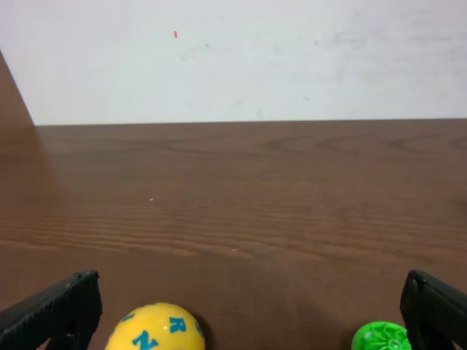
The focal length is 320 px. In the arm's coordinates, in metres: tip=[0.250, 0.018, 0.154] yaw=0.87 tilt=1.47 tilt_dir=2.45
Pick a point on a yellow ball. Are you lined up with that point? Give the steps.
Yellow ball: at (159, 327)
Going straight down, the gripper lands: below the image
Error right in the image ≈ -0.060 m
Error up in the image ≈ 0.054 m
Image right, in the arm's axes = (cos(yaw), sin(yaw)) = (cos(0.87), sin(0.87)) = (0.645, 0.764)
Image up, in the arm's axes = (-sin(yaw), cos(yaw)) = (-0.764, 0.645)
Move = error right × image right + error up × image up = -0.060 × (0.645, 0.764) + 0.054 × (-0.764, 0.645) = (-0.080, -0.011) m
Goal = tip + move = (0.250, 0.018) + (-0.080, -0.011) = (0.170, 0.007) m
Length of the move = √((-0.080)² + (-0.011)²) = 0.081 m
Lined up (within 0.02 m)? 0.081 ≥ 0.02, so no
